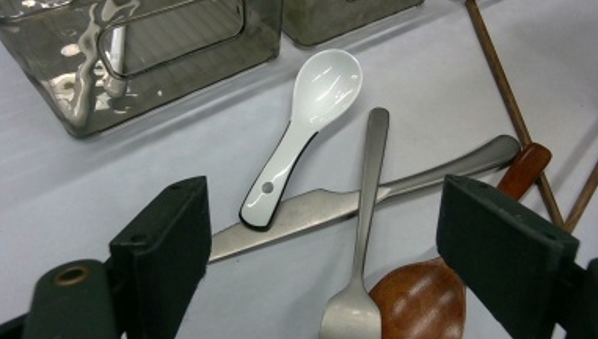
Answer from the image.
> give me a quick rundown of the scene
Assorted metal, wooden and white utensils lie on a pale surface, some crossing over each other. Translucent grey containers sit along the top, and parts of the gripper show at the lower edges.
> What's the z-distance of the knife at (x=342, y=209) from the camera? Reply in plain English.
From where the picture was taken, the knife at (x=342, y=209) is about 18.3 cm away.
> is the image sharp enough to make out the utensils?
Yes, though slightly soft.
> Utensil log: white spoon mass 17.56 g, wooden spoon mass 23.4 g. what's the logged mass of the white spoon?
The white spoon is logged at 17.56 g.
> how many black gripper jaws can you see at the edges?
There are two black gripper jaws in view.
